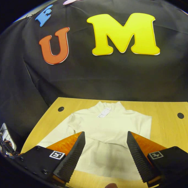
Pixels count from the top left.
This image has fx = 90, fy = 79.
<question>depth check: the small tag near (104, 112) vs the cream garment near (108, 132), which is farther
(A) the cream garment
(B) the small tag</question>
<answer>B</answer>
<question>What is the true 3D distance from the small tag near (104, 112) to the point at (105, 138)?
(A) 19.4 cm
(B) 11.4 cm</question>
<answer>A</answer>
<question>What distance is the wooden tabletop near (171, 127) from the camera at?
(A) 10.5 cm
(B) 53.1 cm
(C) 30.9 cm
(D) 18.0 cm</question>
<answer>C</answer>
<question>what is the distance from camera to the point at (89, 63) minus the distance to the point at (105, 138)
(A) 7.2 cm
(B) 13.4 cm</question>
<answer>B</answer>
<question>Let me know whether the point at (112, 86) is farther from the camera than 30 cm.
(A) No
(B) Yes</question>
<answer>B</answer>
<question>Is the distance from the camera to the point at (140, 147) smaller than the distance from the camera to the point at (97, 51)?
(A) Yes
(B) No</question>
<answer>A</answer>
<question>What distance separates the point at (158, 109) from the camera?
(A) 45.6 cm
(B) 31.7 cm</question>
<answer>A</answer>
